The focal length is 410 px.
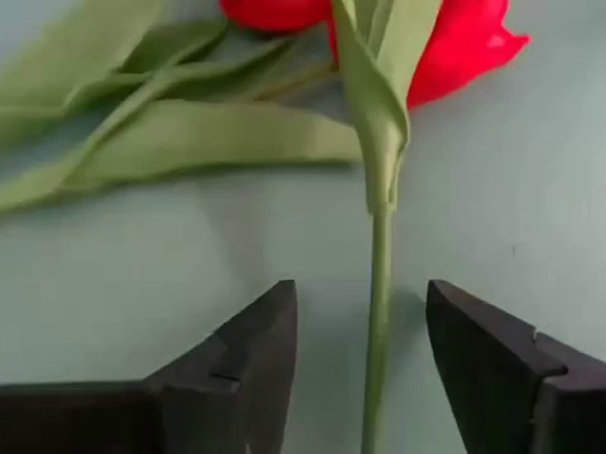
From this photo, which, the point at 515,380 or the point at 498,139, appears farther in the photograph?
the point at 498,139

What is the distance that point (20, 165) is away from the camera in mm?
124

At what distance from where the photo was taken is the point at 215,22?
0.418ft

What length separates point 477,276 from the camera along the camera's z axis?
0.359 ft

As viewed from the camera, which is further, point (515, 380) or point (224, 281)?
point (224, 281)

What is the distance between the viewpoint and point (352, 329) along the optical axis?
0.358 ft

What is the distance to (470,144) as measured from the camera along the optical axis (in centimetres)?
11.7

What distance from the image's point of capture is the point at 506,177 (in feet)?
0.38

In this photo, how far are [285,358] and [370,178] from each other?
1.81 inches

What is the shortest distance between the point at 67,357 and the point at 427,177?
4.31 inches

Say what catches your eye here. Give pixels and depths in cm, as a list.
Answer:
- tulip stem [376, 314]: 10.1 cm

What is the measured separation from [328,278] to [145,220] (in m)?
0.05

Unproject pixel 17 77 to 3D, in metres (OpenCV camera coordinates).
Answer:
(-0.080, -0.042, 0.120)

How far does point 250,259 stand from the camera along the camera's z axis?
0.12m

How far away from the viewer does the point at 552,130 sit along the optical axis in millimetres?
116

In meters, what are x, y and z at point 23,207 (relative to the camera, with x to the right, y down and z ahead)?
(-0.079, -0.006, 0.122)

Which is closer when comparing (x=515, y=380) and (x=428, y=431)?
(x=515, y=380)

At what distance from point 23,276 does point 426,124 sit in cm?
12.1
